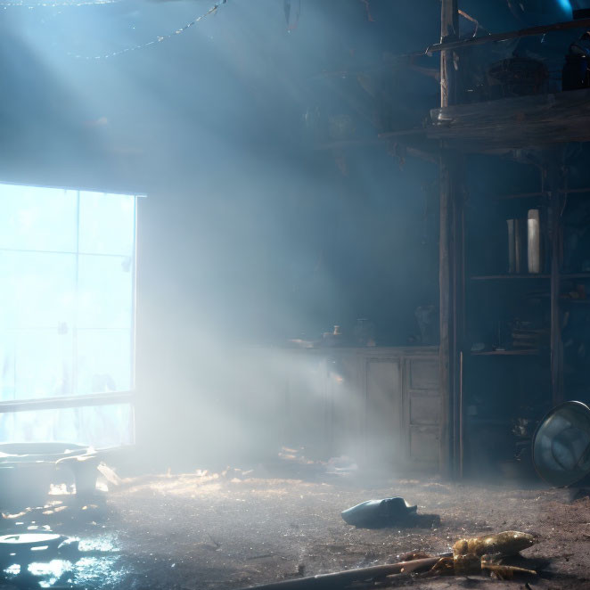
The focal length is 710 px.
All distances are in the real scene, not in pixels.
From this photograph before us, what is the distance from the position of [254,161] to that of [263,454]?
429 cm

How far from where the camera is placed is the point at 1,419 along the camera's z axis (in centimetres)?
861

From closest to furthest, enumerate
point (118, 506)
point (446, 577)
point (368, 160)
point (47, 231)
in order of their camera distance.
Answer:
point (446, 577)
point (118, 506)
point (47, 231)
point (368, 160)

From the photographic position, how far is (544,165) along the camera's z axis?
826 centimetres

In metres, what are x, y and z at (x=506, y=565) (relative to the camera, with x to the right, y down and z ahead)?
(1.46, 1.86, 4.86)

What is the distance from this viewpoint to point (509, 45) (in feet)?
29.0

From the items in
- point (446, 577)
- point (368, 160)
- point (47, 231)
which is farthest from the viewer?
point (368, 160)

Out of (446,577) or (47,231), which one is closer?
(446,577)

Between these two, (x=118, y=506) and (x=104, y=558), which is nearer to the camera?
(x=104, y=558)

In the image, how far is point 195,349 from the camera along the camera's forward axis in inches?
401

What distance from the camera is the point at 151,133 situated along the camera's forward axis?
976 centimetres

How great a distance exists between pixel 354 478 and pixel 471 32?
232 inches

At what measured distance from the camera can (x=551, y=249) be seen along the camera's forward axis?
27.1ft

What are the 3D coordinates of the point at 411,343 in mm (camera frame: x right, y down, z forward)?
(1471, 614, 8984)

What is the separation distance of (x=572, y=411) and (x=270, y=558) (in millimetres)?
3832

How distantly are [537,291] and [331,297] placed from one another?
3.12 metres

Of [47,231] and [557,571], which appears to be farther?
[47,231]

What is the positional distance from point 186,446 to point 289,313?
252 cm

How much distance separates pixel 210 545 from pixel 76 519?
1.62 m

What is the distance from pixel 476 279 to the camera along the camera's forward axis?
28.3 feet

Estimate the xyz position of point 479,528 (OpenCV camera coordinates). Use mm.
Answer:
(1567, 1984, 6014)

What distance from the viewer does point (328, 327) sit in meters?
10.7

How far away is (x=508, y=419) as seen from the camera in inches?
326
